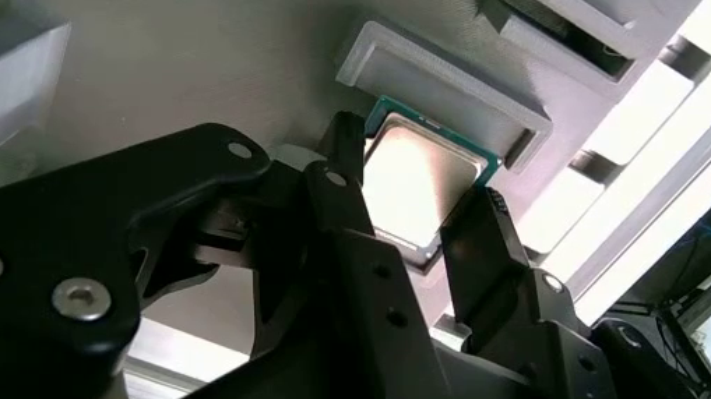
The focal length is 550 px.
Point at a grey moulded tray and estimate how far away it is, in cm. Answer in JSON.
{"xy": [382, 60], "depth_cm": 13.8}
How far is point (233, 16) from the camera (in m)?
0.143
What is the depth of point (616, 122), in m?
0.166
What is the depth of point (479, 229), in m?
0.149
